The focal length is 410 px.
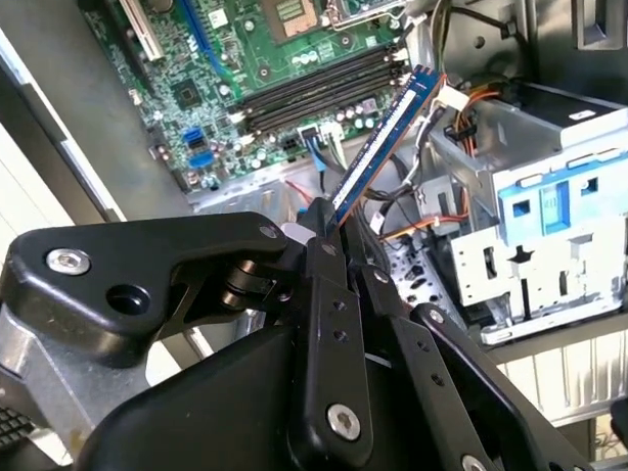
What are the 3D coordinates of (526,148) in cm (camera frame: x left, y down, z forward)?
(-15.7, -6.5, 29.8)

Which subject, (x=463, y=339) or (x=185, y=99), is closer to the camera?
(x=463, y=339)

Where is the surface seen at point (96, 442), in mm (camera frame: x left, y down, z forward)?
(28, 27, 52)

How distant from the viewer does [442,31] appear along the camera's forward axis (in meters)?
0.342

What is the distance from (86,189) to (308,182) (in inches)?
8.50

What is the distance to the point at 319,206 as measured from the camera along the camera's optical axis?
0.148 meters

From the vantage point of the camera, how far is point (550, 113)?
0.898 ft

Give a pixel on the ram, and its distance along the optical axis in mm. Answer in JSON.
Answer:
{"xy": [383, 136], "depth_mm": 138}

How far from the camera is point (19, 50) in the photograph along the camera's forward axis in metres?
0.213

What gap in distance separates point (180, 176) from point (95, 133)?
119mm

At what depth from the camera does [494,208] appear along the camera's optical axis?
271 millimetres

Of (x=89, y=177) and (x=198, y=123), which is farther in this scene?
(x=198, y=123)

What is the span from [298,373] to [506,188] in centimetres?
23.2

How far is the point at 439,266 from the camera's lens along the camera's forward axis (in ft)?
1.306

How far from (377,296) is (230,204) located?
0.308 metres

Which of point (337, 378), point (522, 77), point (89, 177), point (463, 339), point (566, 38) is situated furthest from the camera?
point (522, 77)

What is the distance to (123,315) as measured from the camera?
0.065 m

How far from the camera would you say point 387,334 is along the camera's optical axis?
96 mm
